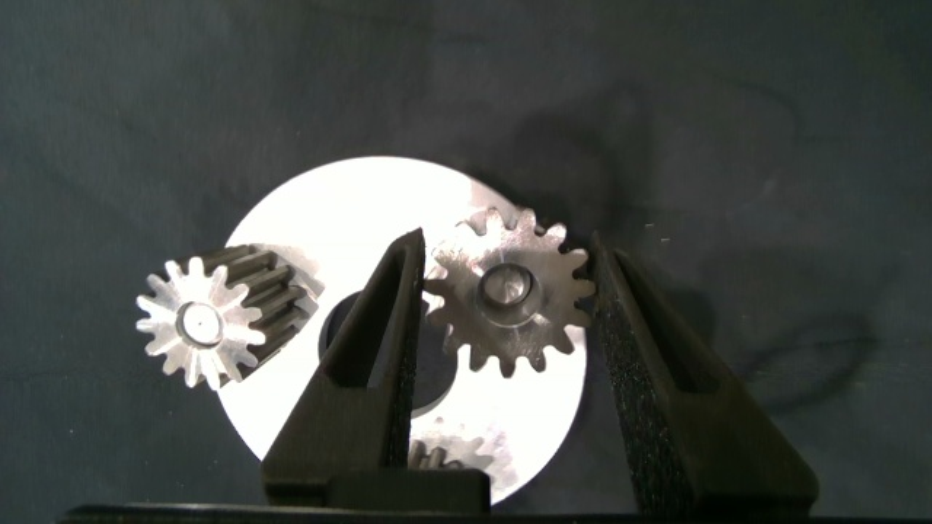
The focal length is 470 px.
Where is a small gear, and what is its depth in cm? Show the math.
Position in the image: (510, 290)
Opposite edges: (506, 376), (511, 227)
Apparent size = sqrt((511 - 506)^2 + (376 - 227)^2) = 149 px
True size: about 3.6 cm
Distance from the camera = focal length * true size / apparent size = 470 * 3.6 / 149 = 11.4 cm
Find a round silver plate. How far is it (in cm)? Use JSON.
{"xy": [328, 220], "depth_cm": 15.6}
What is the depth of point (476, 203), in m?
0.147
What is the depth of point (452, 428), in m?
0.170
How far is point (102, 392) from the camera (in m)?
0.193
